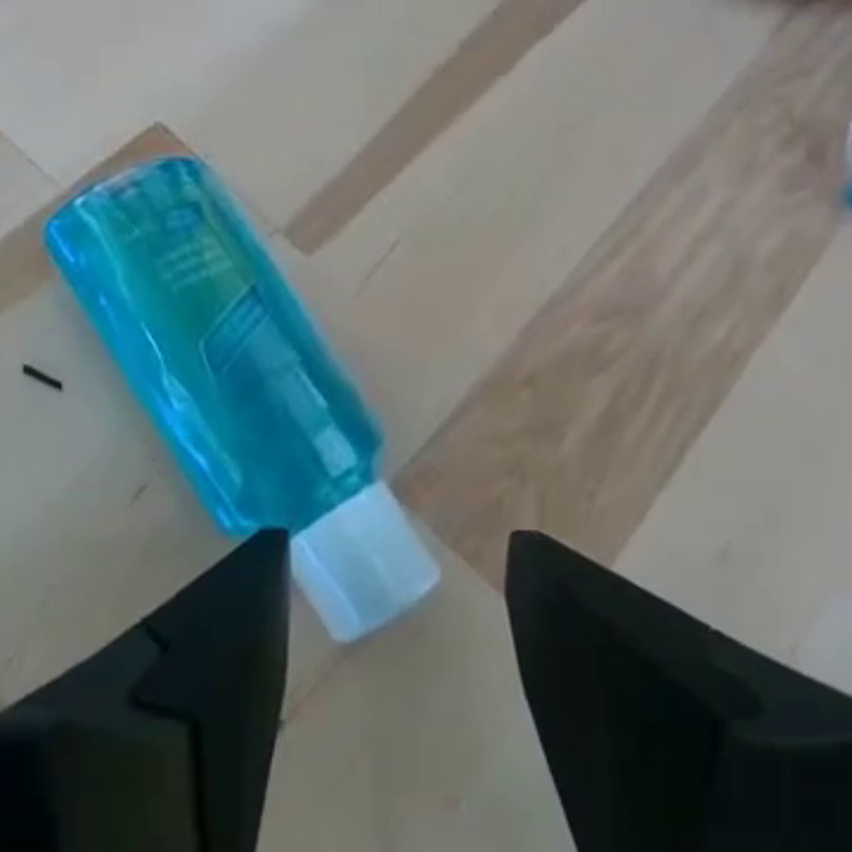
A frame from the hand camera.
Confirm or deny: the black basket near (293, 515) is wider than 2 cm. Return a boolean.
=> No black basket in view, so I can't say.
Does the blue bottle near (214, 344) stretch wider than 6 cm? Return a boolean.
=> False
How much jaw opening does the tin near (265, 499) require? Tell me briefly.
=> I don't see a tin.
